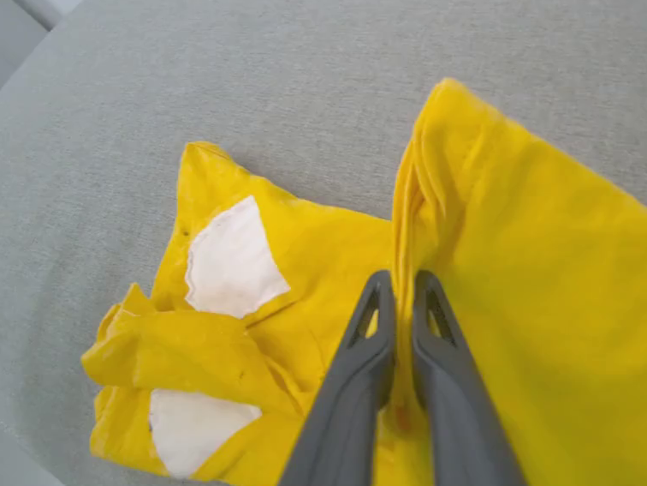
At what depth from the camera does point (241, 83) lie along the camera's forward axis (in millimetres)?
340

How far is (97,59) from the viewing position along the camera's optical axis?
474mm

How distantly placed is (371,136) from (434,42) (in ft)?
0.294

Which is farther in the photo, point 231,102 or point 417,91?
point 231,102

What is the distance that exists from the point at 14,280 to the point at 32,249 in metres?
0.027

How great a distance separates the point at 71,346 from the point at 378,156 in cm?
24.0

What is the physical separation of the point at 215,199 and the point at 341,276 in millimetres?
98

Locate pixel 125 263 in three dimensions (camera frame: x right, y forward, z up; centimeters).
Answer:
(-13.0, 30.9, -1.3)

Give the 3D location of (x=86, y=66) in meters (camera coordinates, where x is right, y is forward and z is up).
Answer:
(-0.242, 0.475, 0.183)

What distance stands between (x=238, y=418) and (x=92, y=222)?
0.200m

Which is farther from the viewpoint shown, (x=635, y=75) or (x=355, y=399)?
(x=635, y=75)

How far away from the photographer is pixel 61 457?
0.301m

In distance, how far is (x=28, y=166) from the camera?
417 millimetres

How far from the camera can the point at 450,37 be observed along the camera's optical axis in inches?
10.93

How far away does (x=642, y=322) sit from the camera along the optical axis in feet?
0.439

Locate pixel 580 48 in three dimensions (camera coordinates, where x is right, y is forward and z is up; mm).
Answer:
(158, 232, 121)

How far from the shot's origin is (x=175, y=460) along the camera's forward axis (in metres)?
0.232

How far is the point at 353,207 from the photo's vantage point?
24.2 centimetres

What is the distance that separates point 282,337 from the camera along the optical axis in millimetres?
215

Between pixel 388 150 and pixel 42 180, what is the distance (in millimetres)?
307

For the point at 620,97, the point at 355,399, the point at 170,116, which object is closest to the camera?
the point at 355,399

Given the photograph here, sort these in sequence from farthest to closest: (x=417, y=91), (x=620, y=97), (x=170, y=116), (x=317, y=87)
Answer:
1. (x=170, y=116)
2. (x=317, y=87)
3. (x=417, y=91)
4. (x=620, y=97)

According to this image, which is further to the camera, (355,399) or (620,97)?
(620,97)
